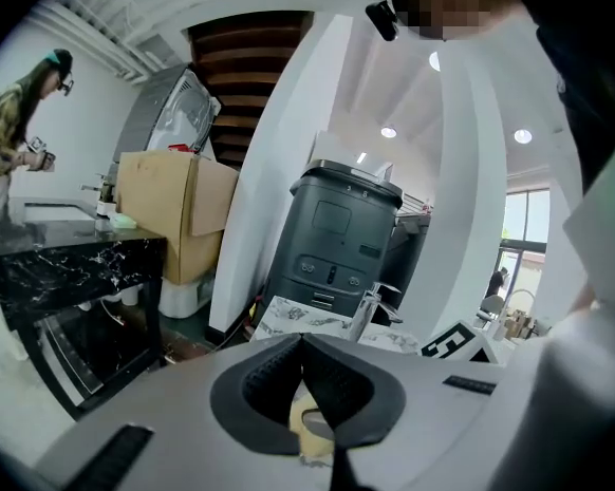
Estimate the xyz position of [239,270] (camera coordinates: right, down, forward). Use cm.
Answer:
(-31.7, 11.7, 69.9)

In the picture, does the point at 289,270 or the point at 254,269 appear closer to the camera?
the point at 289,270

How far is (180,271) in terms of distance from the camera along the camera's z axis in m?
0.475

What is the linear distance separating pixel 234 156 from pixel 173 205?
214.4 cm

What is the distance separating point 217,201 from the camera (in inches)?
21.09

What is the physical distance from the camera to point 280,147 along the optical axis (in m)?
0.727

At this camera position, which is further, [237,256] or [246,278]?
[246,278]

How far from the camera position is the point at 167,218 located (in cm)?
42.2

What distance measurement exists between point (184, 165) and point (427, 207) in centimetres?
158.6

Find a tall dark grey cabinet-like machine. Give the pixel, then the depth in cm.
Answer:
(348,243), 71.1 cm

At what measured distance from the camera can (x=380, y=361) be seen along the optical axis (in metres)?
0.062

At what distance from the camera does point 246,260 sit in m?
0.760

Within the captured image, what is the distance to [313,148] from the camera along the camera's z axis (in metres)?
1.721

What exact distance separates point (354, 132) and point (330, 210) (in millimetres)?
4775

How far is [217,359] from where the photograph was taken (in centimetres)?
6.2

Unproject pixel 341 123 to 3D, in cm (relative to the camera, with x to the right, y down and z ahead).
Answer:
(100.9, -353.0, 397.9)

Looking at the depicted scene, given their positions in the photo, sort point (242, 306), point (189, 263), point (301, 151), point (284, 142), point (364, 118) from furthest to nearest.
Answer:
point (364, 118) > point (301, 151) > point (242, 306) > point (284, 142) > point (189, 263)

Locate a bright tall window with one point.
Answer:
(517, 237)

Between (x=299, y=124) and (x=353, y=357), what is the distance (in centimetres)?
117.0
